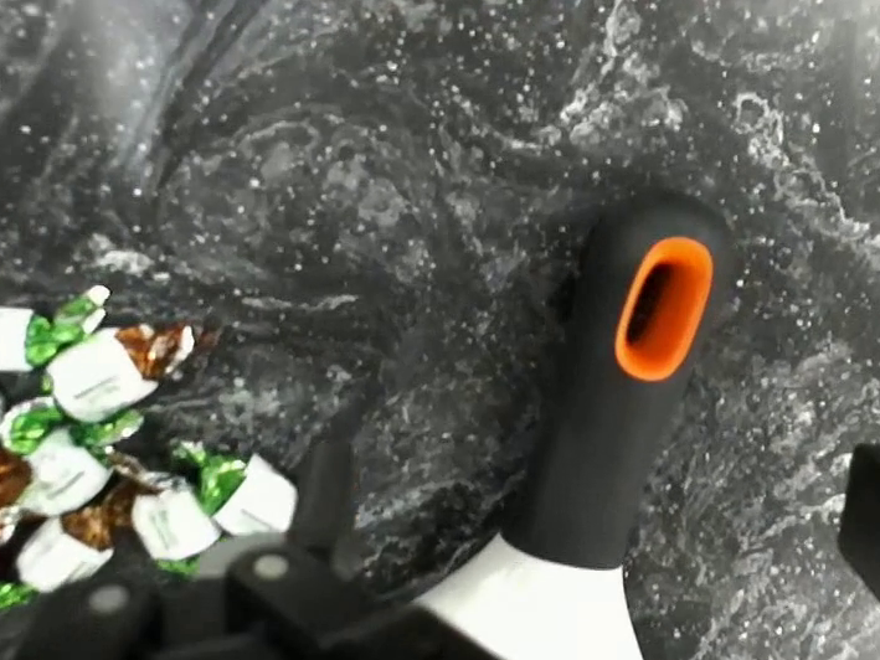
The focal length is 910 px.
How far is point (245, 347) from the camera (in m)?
0.237
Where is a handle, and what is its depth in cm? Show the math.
Location: (658, 251)
Endpoints: (563, 564), (680, 197)
Size in the image = √((680 − 563)² + (564 − 197)²) = 385 px
Physical size ≈ 9.7 cm
Distance = focal length × physical size ÷ size in the image = 910 × 9.7 ÷ 385 = 22.9 cm
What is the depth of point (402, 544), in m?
0.268
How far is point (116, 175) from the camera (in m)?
0.217
